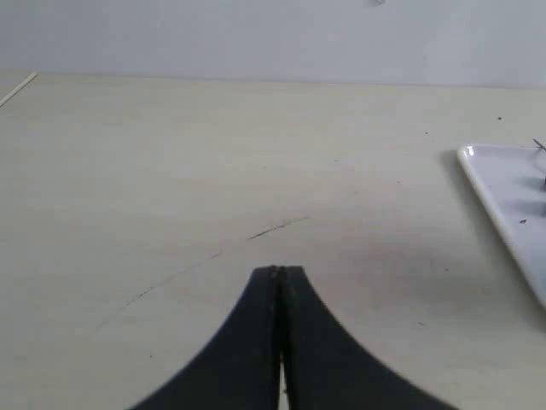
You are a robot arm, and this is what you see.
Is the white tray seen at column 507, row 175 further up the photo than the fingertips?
yes

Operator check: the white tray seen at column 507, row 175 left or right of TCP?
right

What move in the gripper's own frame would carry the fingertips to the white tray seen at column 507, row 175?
10.1 inches right, 3.2 inches down, 13.4 inches forward

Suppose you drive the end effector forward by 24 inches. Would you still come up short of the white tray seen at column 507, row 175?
no

